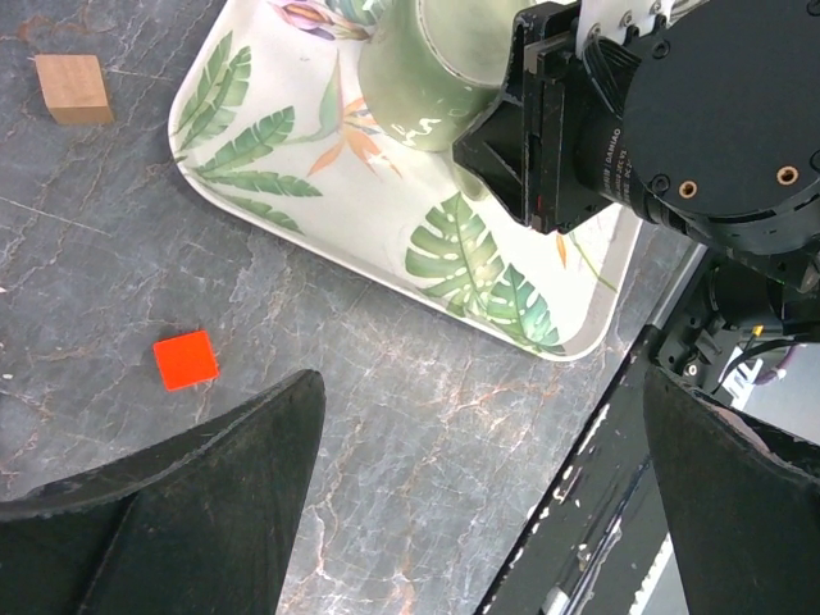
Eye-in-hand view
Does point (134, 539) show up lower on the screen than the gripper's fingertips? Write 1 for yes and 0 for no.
1
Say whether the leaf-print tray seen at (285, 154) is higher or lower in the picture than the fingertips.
higher
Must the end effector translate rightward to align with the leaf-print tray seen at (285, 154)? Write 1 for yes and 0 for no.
0
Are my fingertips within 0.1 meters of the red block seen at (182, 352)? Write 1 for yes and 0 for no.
0
